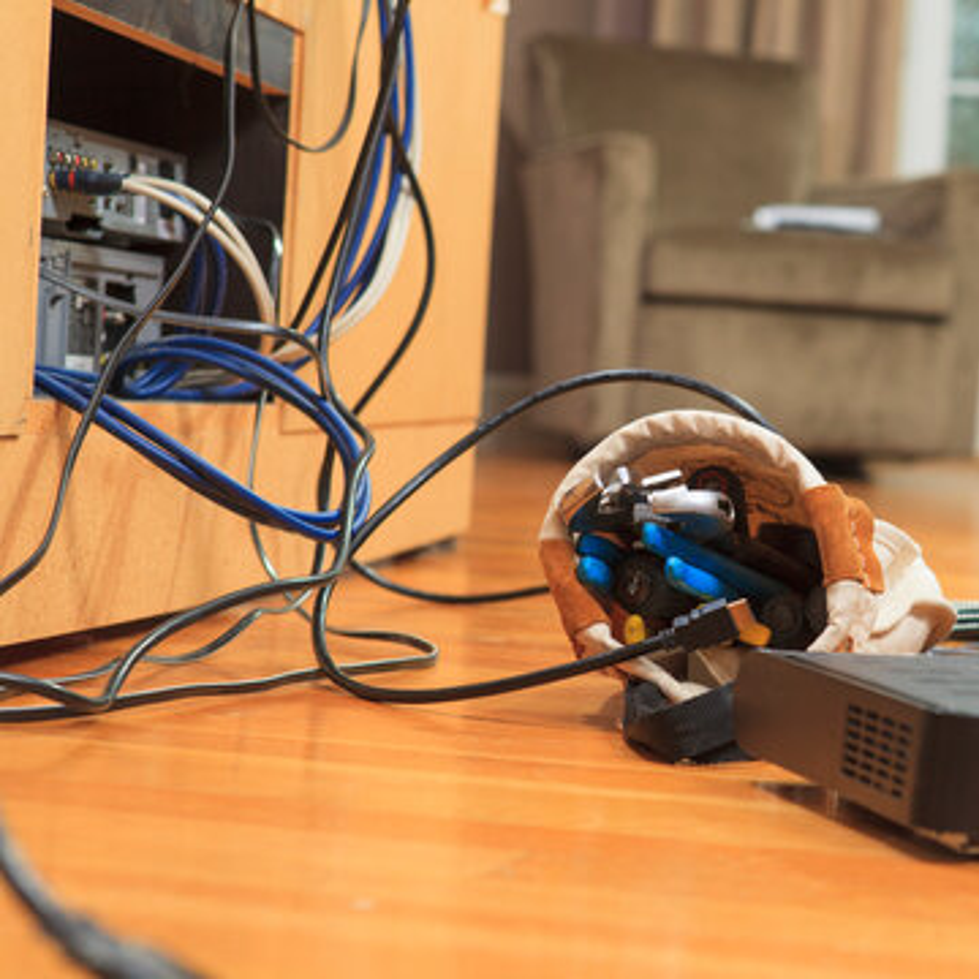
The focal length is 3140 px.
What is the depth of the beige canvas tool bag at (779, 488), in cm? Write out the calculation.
Edges: (540, 566), (930, 566)
Actual size ≈ 29.2 cm
Size in pixels = 930 - 540 = 390 px
Distance = focal length · actual size / size in pixels = 3140 · 29.2 / 390 = 235.1 cm
